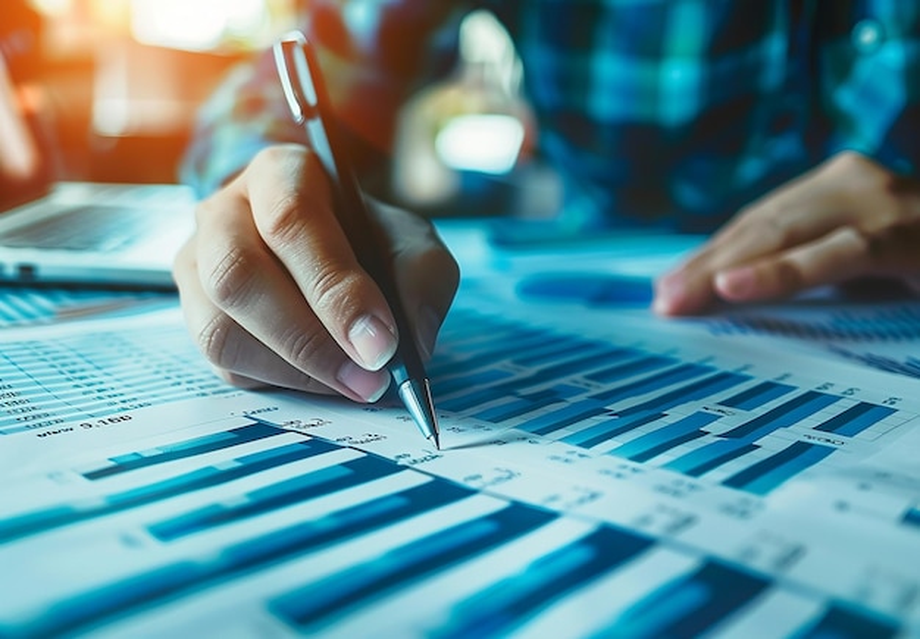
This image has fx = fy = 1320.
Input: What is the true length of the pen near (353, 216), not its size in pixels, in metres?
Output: approx. 0.130 m
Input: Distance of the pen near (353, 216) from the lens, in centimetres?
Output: approx. 37.7 cm
